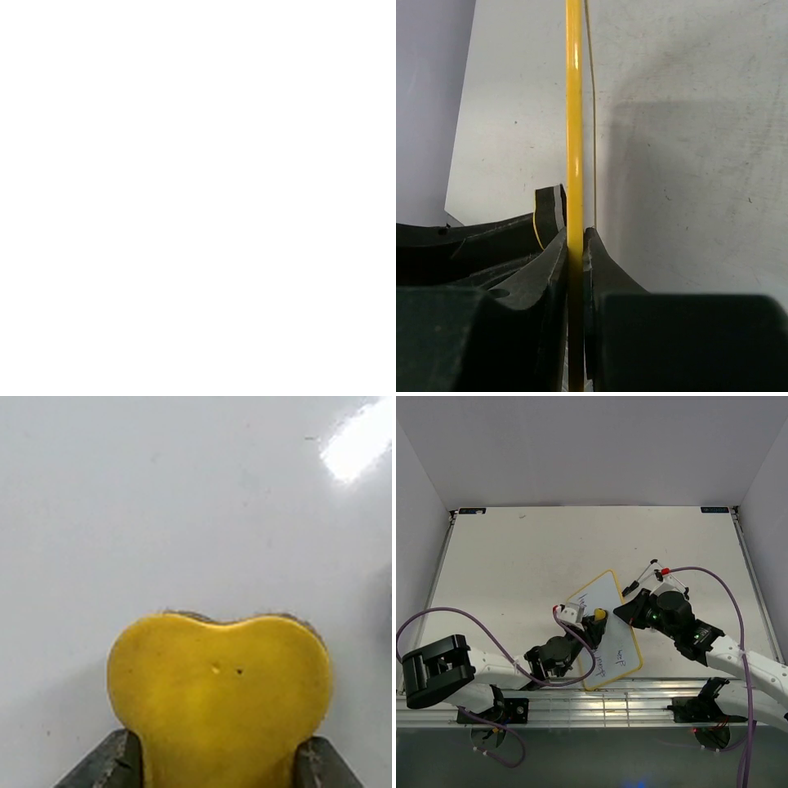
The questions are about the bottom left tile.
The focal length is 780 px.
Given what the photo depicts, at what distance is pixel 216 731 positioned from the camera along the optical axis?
0.133 m

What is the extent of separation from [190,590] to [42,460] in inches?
1.76

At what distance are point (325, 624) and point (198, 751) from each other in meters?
0.039

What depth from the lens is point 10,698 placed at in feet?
0.542

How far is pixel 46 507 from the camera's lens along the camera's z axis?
6.75 inches

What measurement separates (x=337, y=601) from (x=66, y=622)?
0.056m

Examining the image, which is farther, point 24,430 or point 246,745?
point 24,430

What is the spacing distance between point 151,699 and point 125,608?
3.3cm

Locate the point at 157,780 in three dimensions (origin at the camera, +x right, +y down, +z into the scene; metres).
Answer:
(-0.007, 0.033, 0.134)

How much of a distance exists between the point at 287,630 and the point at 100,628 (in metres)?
0.047

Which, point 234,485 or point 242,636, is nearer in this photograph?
point 242,636

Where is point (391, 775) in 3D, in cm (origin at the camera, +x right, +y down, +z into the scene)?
(3.8, 3.5, 14.6)

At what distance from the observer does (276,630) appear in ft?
0.435

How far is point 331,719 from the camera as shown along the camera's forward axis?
0.151 metres

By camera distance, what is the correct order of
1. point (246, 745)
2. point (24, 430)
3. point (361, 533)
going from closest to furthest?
point (246, 745) < point (361, 533) < point (24, 430)

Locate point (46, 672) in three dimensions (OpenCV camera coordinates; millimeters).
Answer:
(-31, 17, 164)

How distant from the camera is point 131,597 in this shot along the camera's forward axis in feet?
0.535

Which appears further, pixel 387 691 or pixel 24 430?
pixel 24 430

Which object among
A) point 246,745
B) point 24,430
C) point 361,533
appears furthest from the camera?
point 24,430

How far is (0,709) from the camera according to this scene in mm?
165

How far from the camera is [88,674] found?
0.533 feet

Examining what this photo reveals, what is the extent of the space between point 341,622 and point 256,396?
0.166 ft

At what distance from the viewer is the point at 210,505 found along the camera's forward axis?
163mm
